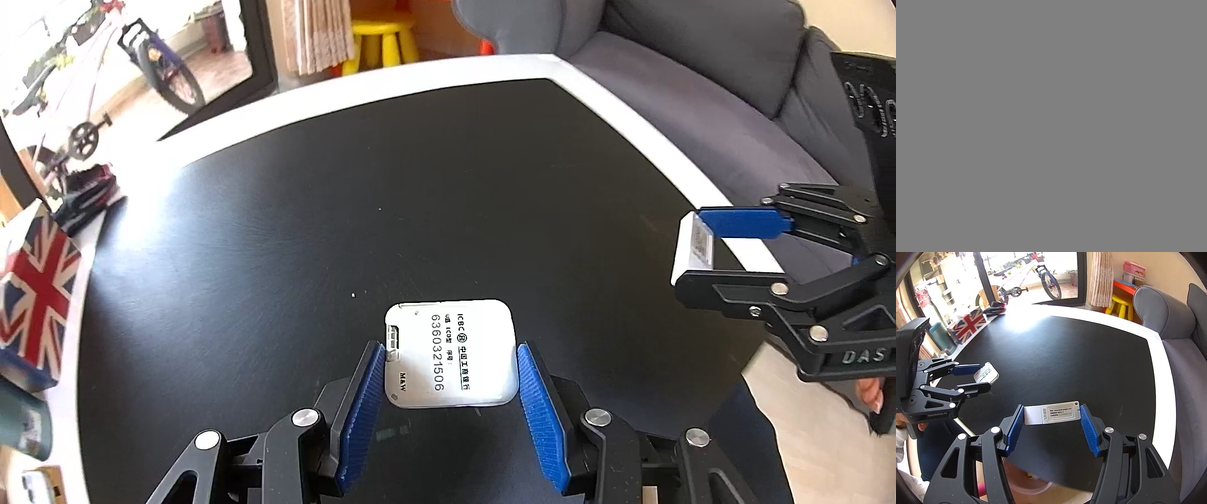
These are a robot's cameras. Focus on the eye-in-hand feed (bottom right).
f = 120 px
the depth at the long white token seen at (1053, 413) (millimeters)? roughly 114 mm
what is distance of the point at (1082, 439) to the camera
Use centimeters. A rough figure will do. roughly 18 cm
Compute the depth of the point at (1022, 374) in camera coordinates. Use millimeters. roughly 268 mm
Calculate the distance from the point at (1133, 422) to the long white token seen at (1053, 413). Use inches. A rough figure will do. roughly 7 in
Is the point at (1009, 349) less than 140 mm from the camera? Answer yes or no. no
